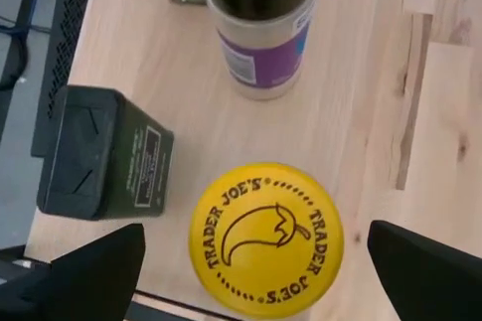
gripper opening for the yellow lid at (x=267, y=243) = 4.6cm
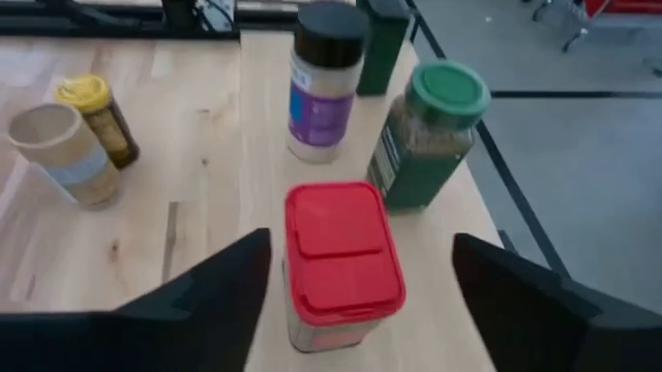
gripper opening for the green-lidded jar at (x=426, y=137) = 5.2cm
